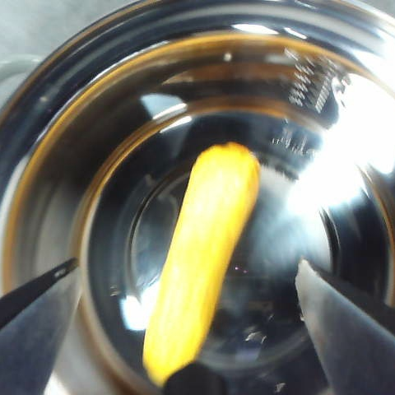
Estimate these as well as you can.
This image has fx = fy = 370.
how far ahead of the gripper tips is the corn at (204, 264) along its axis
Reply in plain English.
I'd say 2.0 in.
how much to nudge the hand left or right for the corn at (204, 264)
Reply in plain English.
Something like 0.3 in right.
